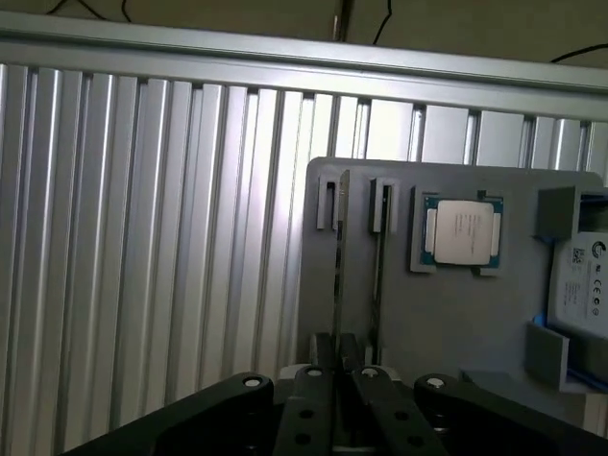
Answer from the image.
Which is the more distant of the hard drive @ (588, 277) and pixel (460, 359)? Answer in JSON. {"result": "pixel (460, 359)"}
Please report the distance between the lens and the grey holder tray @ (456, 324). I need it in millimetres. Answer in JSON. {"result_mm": 263}
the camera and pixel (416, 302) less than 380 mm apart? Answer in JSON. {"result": true}
